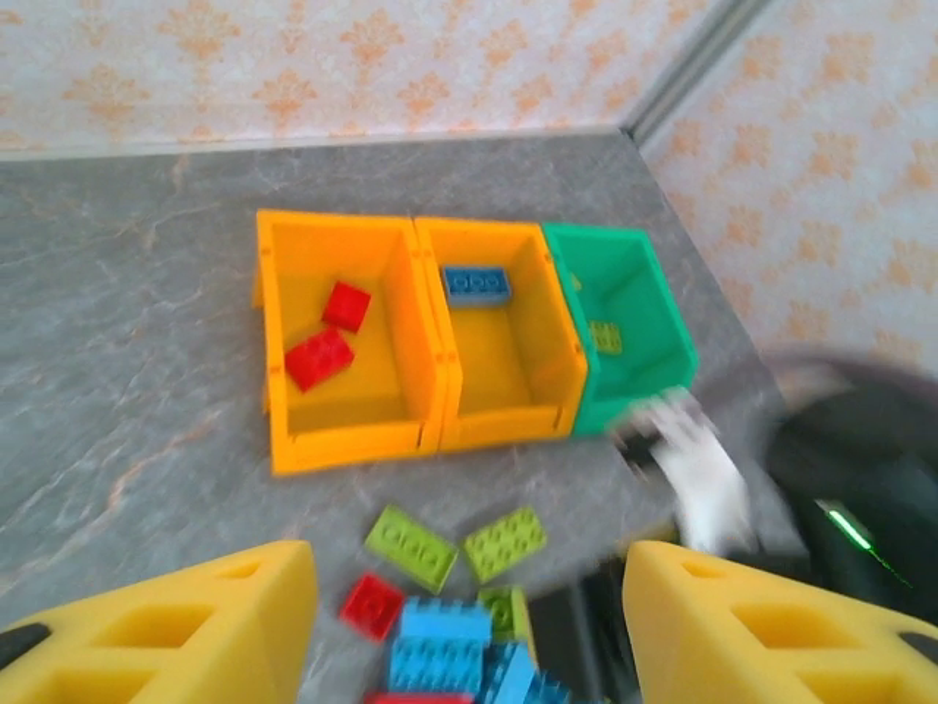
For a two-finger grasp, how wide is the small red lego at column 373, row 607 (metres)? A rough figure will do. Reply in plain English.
The physical width of the small red lego at column 373, row 607 comes out to 0.04 m.
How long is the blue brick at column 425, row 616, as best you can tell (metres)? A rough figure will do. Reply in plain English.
The estimated length of the blue brick at column 425, row 616 is 0.06 m.
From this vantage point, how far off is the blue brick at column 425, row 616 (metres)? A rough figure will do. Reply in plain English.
The depth of the blue brick at column 425, row 616 is 0.38 m.
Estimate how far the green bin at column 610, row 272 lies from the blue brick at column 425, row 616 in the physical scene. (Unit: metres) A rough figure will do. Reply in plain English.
Straight-line distance, the blue brick at column 425, row 616 to the green bin at column 610, row 272: 0.37 m.
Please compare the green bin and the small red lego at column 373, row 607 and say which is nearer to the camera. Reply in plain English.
Between the green bin and the small red lego at column 373, row 607, the one more in the foreground is the small red lego.
